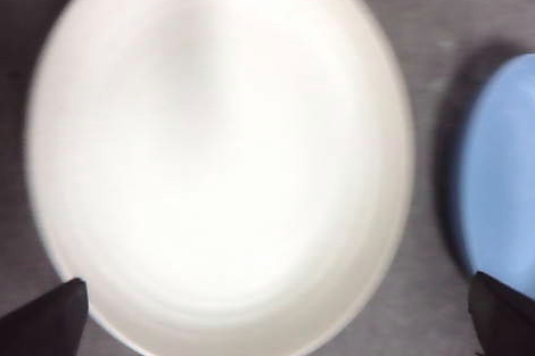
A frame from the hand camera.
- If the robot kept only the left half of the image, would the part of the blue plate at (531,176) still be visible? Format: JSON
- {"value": "no"}
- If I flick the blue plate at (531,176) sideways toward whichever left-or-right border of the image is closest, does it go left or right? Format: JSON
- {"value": "right"}
